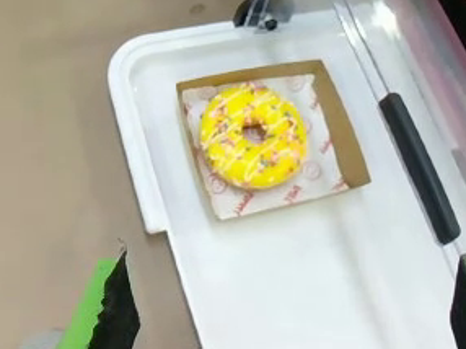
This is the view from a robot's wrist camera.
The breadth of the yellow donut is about 3.6in.
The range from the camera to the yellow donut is 19.2in.
